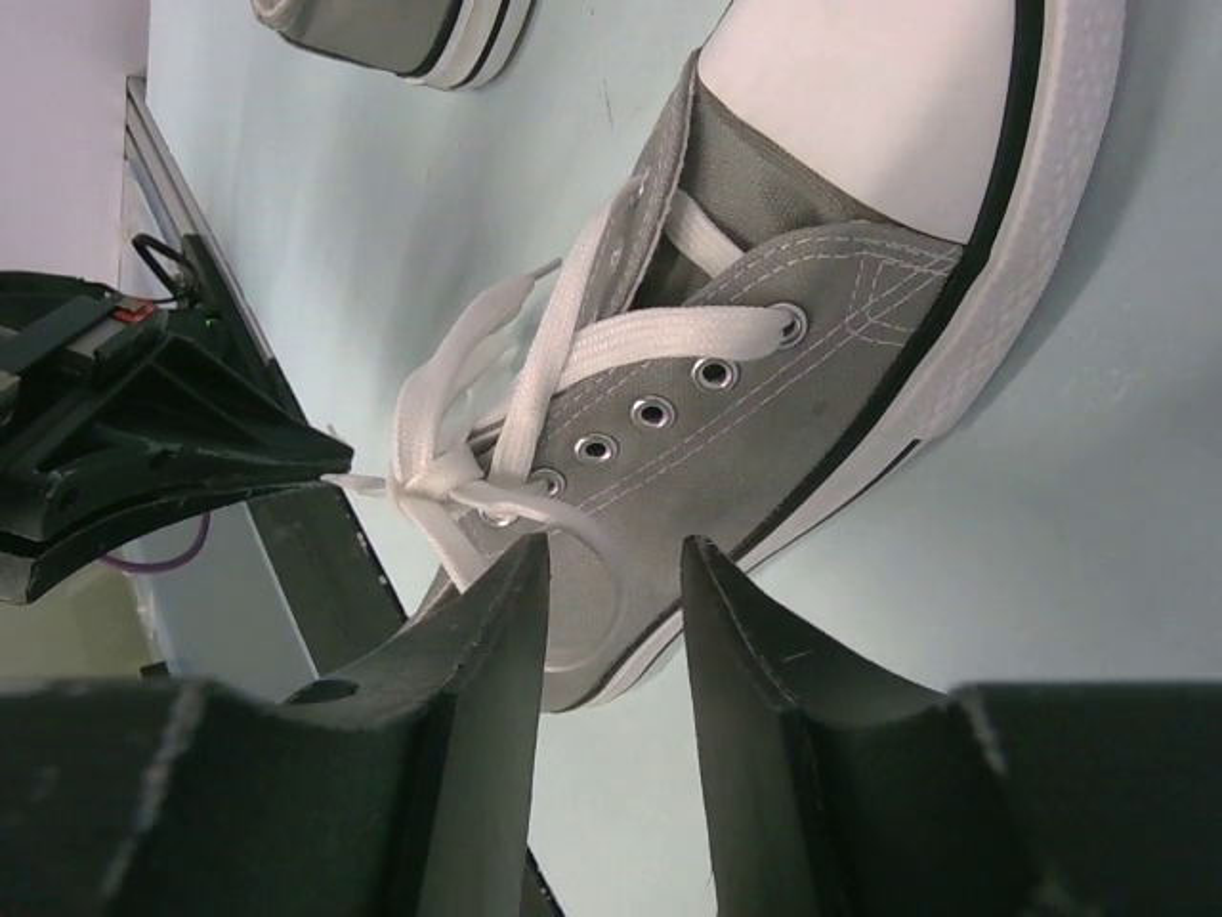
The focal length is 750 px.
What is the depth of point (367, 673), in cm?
8.1
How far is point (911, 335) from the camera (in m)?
0.140
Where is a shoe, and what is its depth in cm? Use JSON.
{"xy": [816, 266], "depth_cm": 13.5}
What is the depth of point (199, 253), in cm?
52.4
